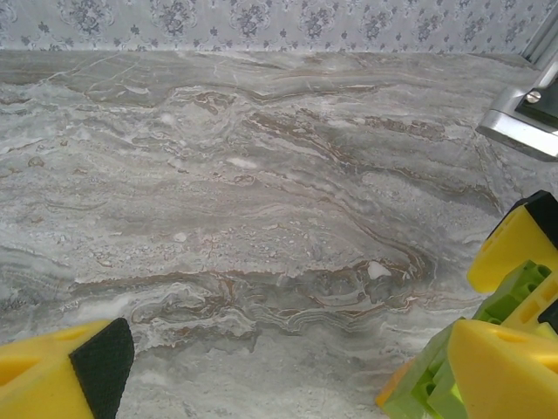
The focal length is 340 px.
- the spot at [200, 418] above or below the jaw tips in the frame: below
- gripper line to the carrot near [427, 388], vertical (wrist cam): 0.067 meters down
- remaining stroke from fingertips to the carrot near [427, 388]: 0.035 meters
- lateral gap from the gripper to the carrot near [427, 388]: 0.063 meters to the right
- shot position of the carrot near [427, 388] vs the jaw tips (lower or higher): lower
